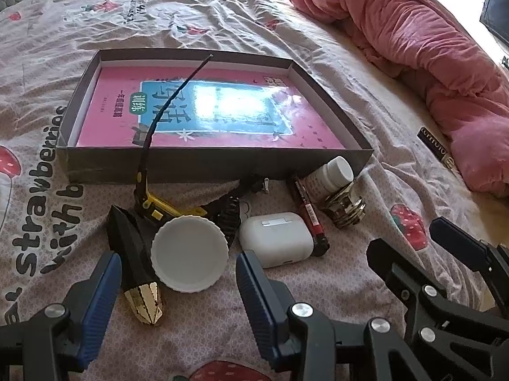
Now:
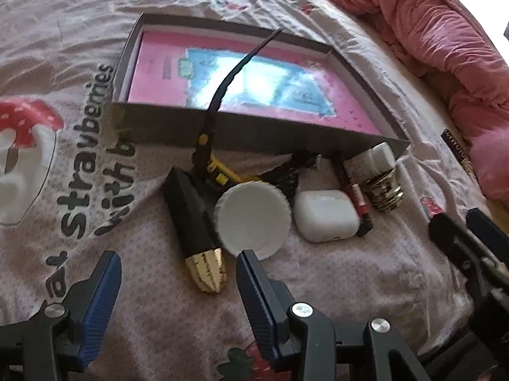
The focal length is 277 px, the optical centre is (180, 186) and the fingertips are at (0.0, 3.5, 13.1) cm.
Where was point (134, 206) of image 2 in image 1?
[76, 246]
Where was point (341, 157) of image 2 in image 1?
[294, 177]
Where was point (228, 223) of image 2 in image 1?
[163, 258]
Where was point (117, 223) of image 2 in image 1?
[61, 262]
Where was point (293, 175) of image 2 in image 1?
[234, 204]
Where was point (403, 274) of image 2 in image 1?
[368, 291]
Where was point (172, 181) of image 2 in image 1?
[111, 219]
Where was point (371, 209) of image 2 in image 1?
[330, 226]
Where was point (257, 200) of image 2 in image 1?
[192, 234]
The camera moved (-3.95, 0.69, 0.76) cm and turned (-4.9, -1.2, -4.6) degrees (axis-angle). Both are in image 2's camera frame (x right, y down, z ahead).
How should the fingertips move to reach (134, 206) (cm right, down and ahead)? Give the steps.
In image 1: (76, 246)
Lens distortion: too large to triangulate
Depth ≈ 17.2 cm
Right of the camera = (x - centre x) · depth / focal length = (134 - 180) · 17.2 / 277 = -2.9 cm
Down from the camera = (y - centre y) · depth / focal length = (206 - 186) · 17.2 / 277 = 1.2 cm
Offset = (right, down, depth) - fingertips = (-2.9, 1.2, 17.2) - (0.0, 3.5, 13.1) = (-2.9, -2.3, 4.1) cm
Would the fingertips close on that exact spot? no
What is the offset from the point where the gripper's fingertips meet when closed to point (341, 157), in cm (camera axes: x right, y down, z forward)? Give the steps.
In image 1: (294, 177)
Lens distortion: too large to triangulate
Depth ≈ 22.2 cm
Right of the camera ≈ 14.7 cm
Down from the camera ≈ -2.7 cm
Offset = (right, down, depth) - fingertips = (14.7, -2.7, 22.2) - (0.0, 3.5, 13.1) = (14.7, -6.2, 9.1) cm
Would the fingertips close on that exact spot? no
